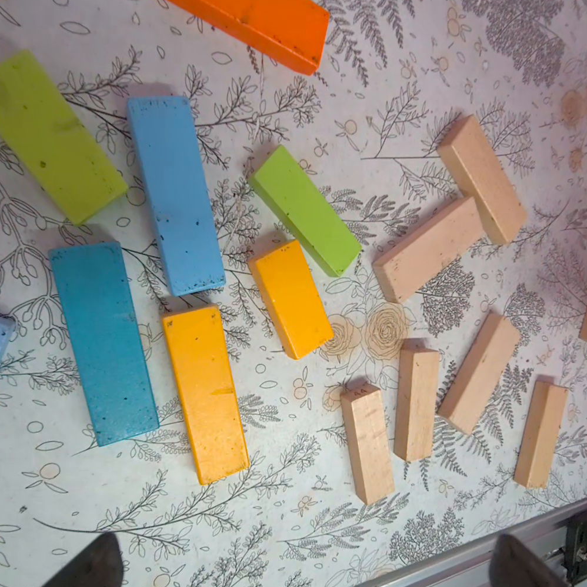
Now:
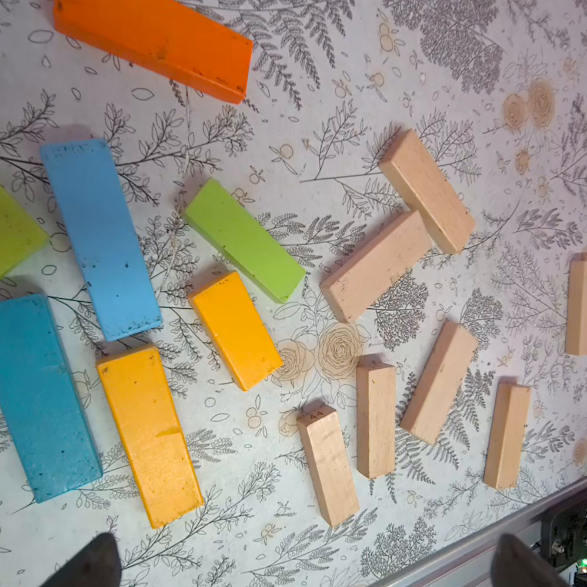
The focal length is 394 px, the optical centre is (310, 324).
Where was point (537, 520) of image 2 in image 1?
[562, 525]
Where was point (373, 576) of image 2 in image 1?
[400, 561]
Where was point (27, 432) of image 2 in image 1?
[95, 376]
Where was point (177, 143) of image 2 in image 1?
[249, 109]
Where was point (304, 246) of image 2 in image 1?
[360, 223]
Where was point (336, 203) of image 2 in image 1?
[394, 183]
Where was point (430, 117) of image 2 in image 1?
[490, 106]
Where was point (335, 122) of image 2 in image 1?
[399, 102]
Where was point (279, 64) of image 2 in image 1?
[350, 40]
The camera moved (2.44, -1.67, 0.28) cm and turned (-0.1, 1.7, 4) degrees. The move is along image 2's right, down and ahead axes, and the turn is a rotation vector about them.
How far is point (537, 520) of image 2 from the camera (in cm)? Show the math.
Match in image 1: (562, 525)
Lens distortion: small, but non-square pixels can throw off triangulation
Depth by eye ≈ 41.6 cm
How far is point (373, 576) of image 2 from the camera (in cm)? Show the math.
Match in image 1: (400, 561)
Lens distortion: small, but non-square pixels can throw off triangulation
Depth by eye ≈ 31.3 cm
